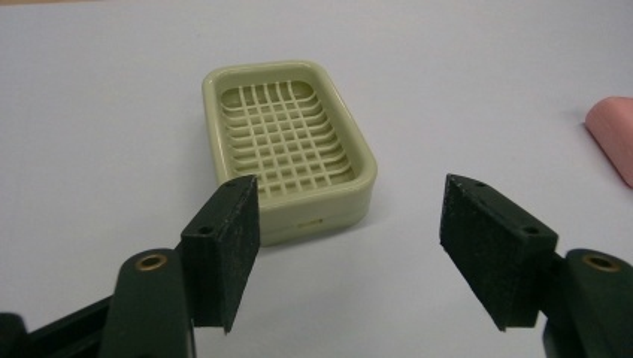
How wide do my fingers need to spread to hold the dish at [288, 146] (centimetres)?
8 cm.
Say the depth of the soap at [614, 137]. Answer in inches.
9 in.
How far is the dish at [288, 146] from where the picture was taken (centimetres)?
20 cm.
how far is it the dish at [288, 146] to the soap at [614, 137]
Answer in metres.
0.24 m.
